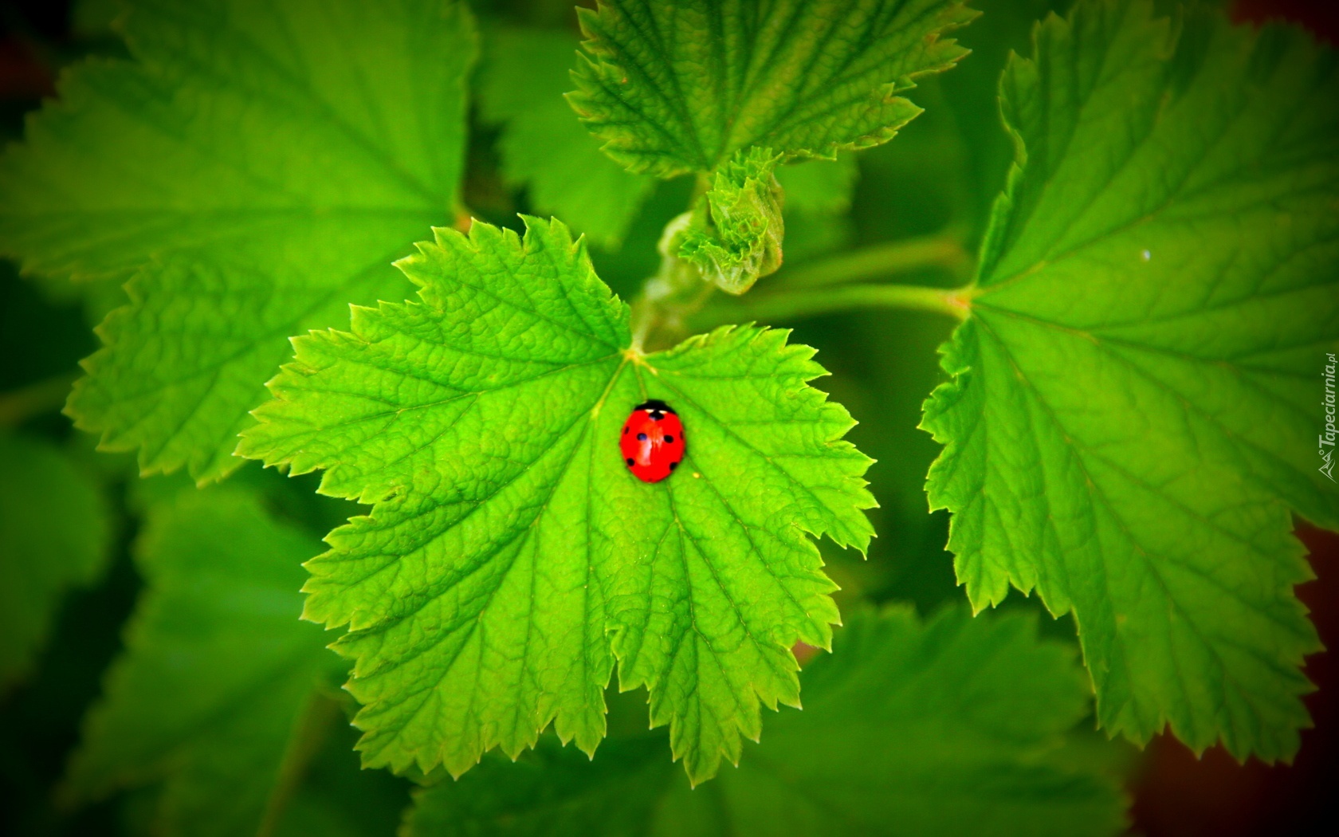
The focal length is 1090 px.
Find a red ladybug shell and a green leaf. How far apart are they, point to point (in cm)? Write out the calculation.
Red ladybug shell: at (652, 441), depth ≈ 9.4 cm
Green leaf: at (556, 508), depth ≈ 9.8 cm
Difference across the image ≈ 1.1 cm
Depth difference = 9.8 - 9.4 = 0.4 cm
Total distance = sqrt(difference across the image^2 + depth difference^2) = sqrt(1.1^2 + 0.4^2) = 1.2 cm
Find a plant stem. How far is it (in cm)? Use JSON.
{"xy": [840, 301], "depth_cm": 11.4}
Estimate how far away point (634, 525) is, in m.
0.097
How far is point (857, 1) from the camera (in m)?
0.096
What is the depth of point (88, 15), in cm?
15.6
